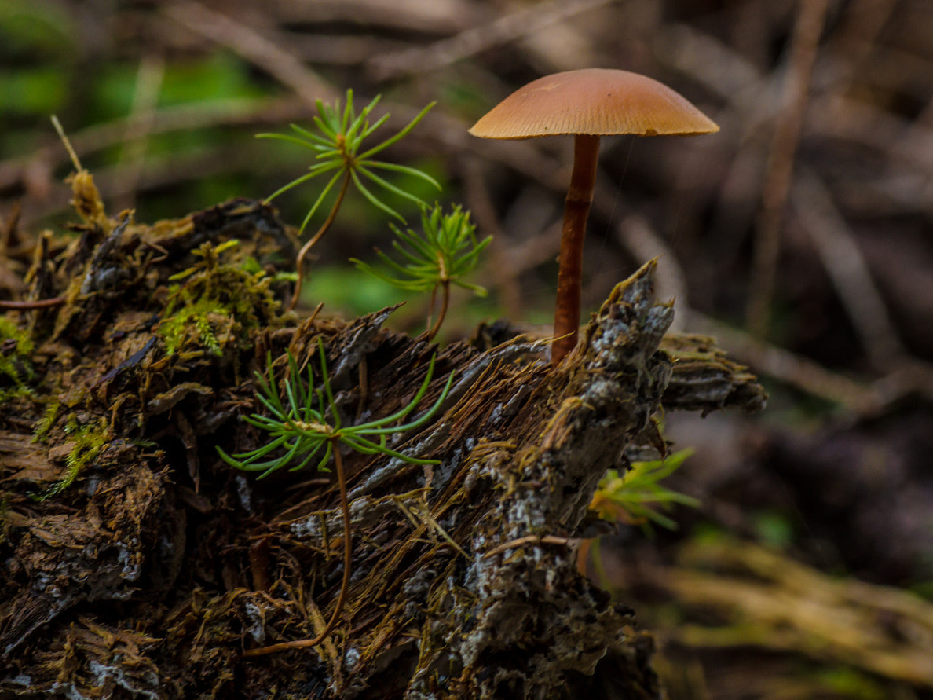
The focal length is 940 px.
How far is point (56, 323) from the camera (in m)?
0.193
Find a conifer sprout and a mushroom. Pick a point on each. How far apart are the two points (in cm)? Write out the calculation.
Conifer sprout: pixel (322, 440), depth ≈ 15.0 cm
Mushroom: pixel (588, 123), depth ≈ 15.1 cm
Gap across the image ≈ 6.6 cm
Depth gap = 15.1 - 15.0 = 0.1 cm
Distance = √(gap across the image² + depth gap²) = √(6.6² + 0.1²) = 6.6 cm
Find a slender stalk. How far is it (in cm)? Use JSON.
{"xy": [575, 247], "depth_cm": 17.0}
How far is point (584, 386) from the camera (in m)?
0.157
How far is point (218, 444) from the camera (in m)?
0.179
